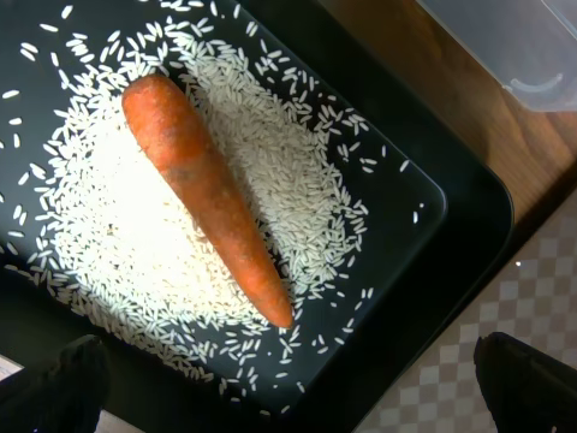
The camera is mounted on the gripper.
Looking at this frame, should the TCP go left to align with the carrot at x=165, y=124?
yep
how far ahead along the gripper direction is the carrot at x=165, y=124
~8.7 centimeters
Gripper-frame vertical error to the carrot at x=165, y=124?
3.7 centimeters up
